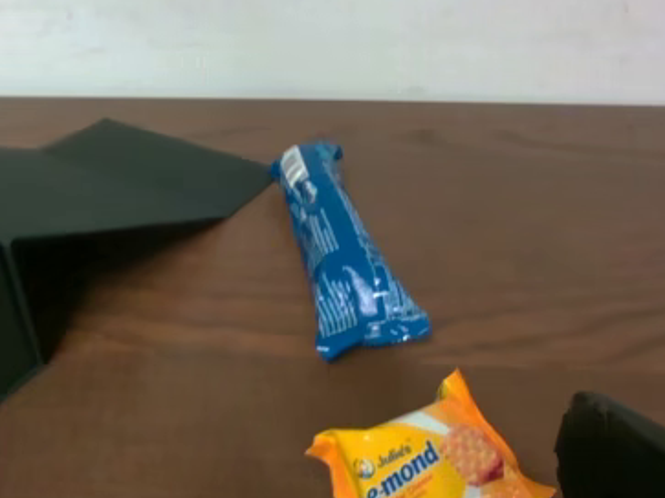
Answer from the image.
**Question:** Give an estimate of the distance between pixel (x=209, y=226) and pixel (x=160, y=312). Report lengths in inches.
**Answer:** That's roughly 3.6 inches.

**Question:** In this image, which is closer: pixel (x=160, y=312) or pixel (x=458, y=409)?
**Answer:** Pixel (x=458, y=409) sits closer.

**Question:** Report the point-to-point distance between pixel (x=546, y=383) and pixel (x=468, y=0). Report lengths in inches.
**Answer:** Estimated: 15.2 inches.

**Question:** I need to know which is nearer the camera, pixel (x=468, y=0) or pixel (x=546, y=383).
**Answer:** That would be pixel (x=546, y=383).

**Question:** Depth of pixel (x=209, y=226) from the viewer, in inches?
**Answer:** Roughly 16.0 inches.

